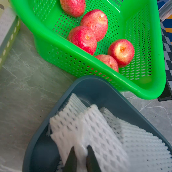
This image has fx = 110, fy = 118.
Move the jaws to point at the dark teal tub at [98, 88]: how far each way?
28 mm to the right and 6 mm up
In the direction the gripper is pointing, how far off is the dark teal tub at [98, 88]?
approx. 104 mm
